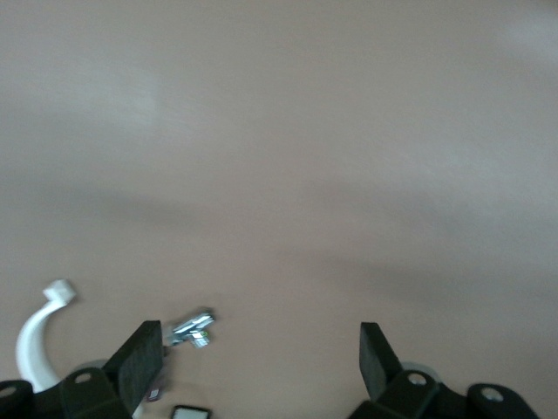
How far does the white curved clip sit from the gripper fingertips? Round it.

I'd put it at 0.41 m.

